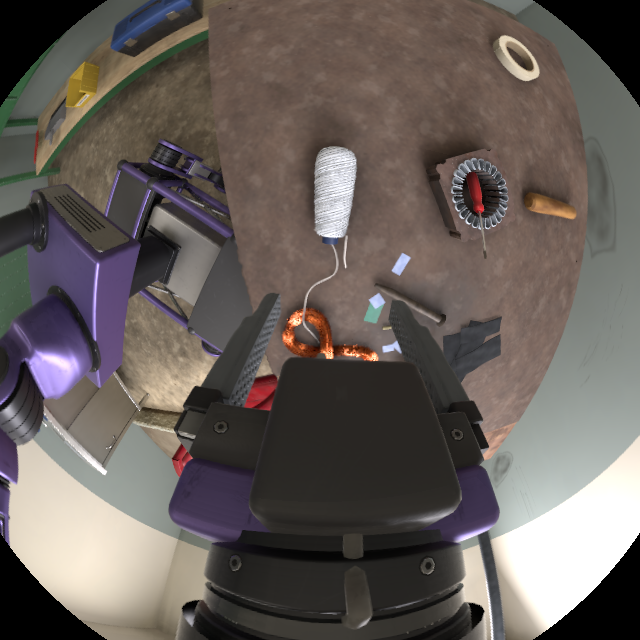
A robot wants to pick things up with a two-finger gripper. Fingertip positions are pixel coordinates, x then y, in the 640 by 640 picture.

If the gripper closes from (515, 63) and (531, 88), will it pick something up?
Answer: Yes

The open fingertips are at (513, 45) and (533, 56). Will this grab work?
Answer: No

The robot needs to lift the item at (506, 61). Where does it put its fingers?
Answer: [[518, 57], [539, 90]]

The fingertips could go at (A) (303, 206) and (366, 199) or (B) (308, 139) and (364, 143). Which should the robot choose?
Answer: A

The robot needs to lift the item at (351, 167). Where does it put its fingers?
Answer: [[306, 195], [361, 198]]

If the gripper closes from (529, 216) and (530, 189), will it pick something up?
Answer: No

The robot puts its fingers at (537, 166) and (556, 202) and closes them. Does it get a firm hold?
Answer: No

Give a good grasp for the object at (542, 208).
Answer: [[549, 193], [549, 219]]

